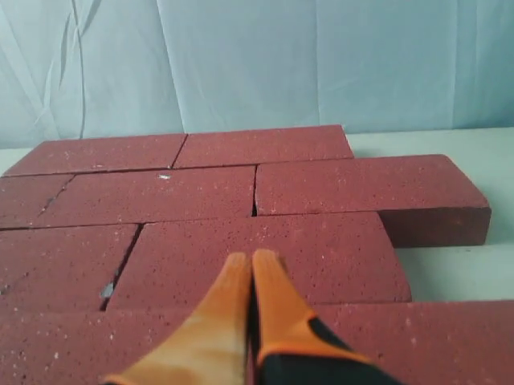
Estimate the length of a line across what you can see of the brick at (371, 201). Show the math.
Physical size ~ 23.4 cm
Endpoints: (257, 205), (486, 199)
Apparent size = sqrt((486 - 257)**2 + (205 - 199)**2) = 229 px
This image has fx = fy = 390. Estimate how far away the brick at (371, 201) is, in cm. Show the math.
Distance from the camera = focal length * physical size / apparent size = 390 * 23.4 / 229 = 39.9 cm
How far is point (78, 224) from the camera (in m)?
0.422
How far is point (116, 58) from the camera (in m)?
0.691
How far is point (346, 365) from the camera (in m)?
0.064
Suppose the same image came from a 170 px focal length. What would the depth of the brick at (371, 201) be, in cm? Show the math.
Distance from the camera = focal length * physical size / apparent size = 170 * 23.4 / 229 = 17.4 cm
